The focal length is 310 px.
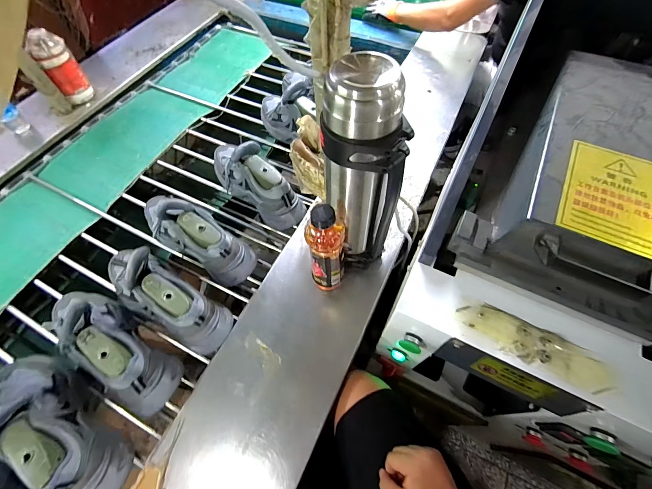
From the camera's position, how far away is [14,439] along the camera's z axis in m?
0.435

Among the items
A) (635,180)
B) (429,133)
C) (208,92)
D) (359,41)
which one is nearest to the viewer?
(635,180)

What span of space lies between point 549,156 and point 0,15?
1.823 ft

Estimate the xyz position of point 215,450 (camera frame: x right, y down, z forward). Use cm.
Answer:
(-18.6, 35.0, 52.0)

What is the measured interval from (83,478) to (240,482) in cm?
23.3

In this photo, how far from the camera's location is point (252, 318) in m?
0.630

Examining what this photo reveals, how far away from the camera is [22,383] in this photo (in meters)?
0.528

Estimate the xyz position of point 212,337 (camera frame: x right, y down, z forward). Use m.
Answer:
(-0.222, 0.182, 0.600)

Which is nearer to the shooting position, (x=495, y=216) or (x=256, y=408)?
(x=495, y=216)

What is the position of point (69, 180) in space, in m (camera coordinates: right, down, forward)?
(-0.728, -0.182, 0.870)

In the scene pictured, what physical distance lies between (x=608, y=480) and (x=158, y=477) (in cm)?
93.8

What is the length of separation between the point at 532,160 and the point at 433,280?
0.779 ft

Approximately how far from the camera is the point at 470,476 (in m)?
1.112

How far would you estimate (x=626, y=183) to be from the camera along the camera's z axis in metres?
0.410

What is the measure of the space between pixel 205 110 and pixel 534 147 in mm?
953

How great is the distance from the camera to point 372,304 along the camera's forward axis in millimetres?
639

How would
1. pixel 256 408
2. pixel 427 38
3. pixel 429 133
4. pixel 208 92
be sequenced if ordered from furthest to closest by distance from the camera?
pixel 427 38 > pixel 208 92 > pixel 429 133 > pixel 256 408

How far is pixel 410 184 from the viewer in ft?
2.600

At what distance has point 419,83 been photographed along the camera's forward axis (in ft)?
3.336

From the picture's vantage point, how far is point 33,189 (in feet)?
2.793

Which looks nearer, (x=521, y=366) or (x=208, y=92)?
(x=521, y=366)

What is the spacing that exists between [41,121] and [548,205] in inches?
52.15

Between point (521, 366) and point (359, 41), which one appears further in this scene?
point (359, 41)
